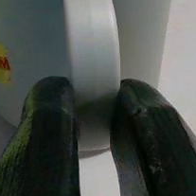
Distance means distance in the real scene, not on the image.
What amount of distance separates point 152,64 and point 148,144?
9.2 cm

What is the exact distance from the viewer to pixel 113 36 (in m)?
0.091

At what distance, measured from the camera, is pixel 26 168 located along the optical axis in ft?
0.211

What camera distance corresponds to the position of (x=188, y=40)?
214mm

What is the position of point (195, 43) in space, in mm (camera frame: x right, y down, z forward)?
(53, -30, 213)

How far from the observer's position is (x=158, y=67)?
0.552 feet

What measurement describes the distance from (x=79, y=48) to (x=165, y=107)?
2.4cm

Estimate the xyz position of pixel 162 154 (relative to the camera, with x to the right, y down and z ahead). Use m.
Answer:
(0.011, 0.010, 0.068)

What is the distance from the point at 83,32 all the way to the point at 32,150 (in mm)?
34

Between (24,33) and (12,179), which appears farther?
(24,33)

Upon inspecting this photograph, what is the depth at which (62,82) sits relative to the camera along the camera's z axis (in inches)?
3.61

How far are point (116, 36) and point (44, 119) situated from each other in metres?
0.029

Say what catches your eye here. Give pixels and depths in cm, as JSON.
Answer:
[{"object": "mug handle", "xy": [91, 44], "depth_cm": 8.9}]

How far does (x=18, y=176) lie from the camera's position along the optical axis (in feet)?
0.208

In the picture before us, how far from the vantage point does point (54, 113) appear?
76 millimetres

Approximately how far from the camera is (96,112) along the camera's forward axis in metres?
0.095

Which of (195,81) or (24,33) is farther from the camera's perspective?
(195,81)
